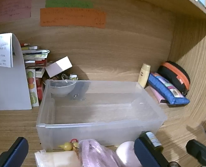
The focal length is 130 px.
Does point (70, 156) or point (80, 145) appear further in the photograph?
point (80, 145)

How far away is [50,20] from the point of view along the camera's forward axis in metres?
0.317

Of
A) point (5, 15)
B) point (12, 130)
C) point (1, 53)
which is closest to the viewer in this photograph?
point (1, 53)

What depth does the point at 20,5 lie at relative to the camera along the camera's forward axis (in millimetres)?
262

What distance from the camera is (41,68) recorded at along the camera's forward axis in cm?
29.8

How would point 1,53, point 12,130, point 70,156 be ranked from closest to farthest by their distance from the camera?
1. point 70,156
2. point 1,53
3. point 12,130

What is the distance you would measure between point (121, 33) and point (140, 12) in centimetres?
11.3

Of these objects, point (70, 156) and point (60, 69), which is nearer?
point (70, 156)

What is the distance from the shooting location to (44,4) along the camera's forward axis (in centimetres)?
28.9

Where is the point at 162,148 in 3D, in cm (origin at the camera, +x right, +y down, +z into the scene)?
(11.8, 11.5, 20.0)

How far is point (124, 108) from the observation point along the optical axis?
1.194 feet

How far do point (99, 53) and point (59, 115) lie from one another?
0.233m

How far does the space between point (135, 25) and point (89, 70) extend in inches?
9.11

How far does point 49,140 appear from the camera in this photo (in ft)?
0.604

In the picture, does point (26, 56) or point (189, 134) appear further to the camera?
point (189, 134)

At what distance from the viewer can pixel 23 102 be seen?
0.278 meters

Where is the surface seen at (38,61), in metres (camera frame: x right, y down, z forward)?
(-0.142, -0.054, 0.260)

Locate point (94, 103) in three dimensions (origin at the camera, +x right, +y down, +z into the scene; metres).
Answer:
(-0.023, 0.056, 0.354)

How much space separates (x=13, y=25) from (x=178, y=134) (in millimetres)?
569

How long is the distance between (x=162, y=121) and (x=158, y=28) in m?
0.365

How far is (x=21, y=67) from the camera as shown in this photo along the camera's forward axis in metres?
0.239

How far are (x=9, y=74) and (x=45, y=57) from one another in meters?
0.095

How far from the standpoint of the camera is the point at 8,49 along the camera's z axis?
177 mm
